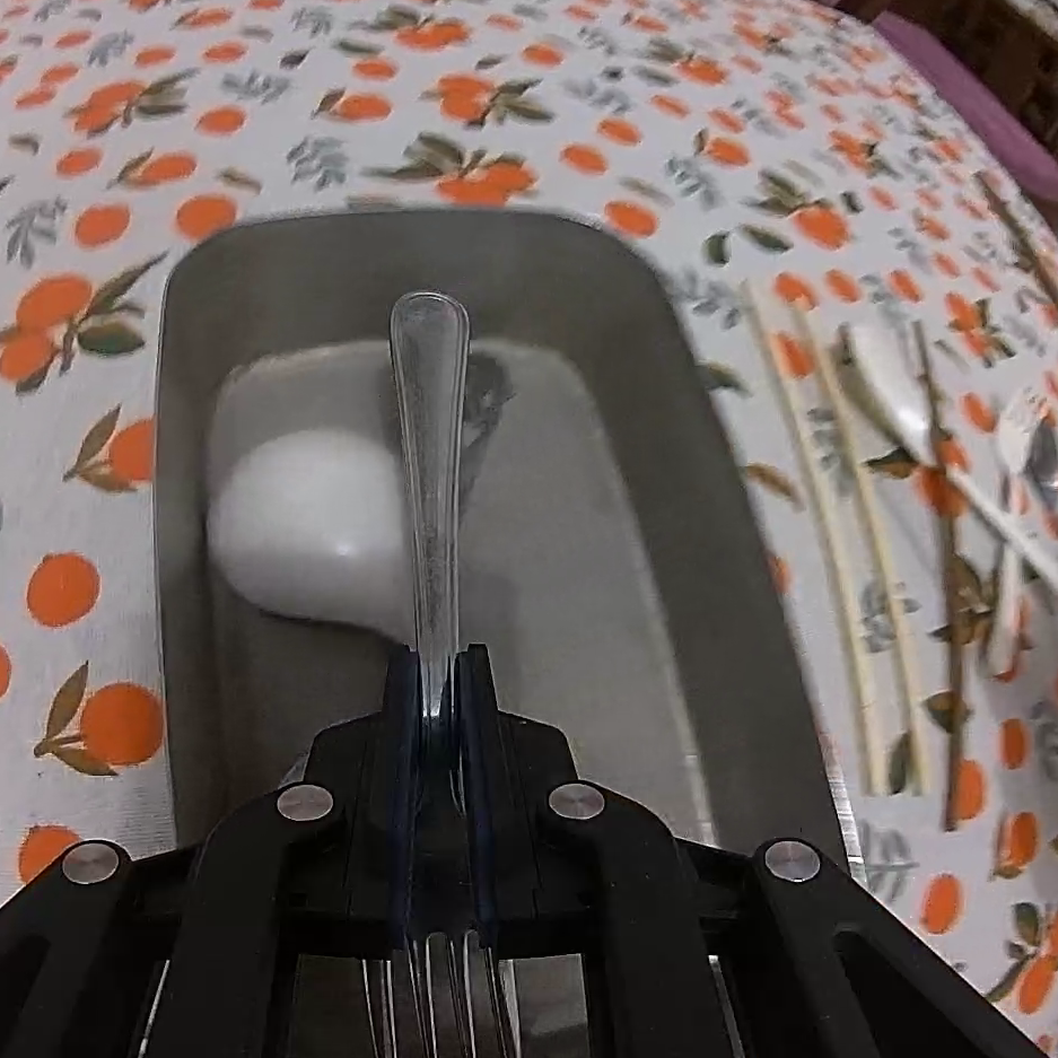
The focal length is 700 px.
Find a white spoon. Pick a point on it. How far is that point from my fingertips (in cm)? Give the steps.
Where the fingertips would meet: pixel (438, 675), depth: about 13.1 cm
White spoon: pixel (306, 517), depth: about 15.6 cm
Ahead = object depth - fingertip depth = 15.6 - 13.1 = 2.5 cm
Right of the fingertips: about -3.0 cm
Down from the fingertips: about -3.0 cm
Distance = sqrt(ahead^2 + right^2 + down^2) = sqrt(2.5^2 + (-3.0)^2 + (-3.0)^2) = 4.9 cm
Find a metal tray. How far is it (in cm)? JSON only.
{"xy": [724, 517], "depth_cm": 15.0}
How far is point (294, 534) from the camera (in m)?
0.15
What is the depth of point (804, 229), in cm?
28.0
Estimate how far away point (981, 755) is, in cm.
17.5
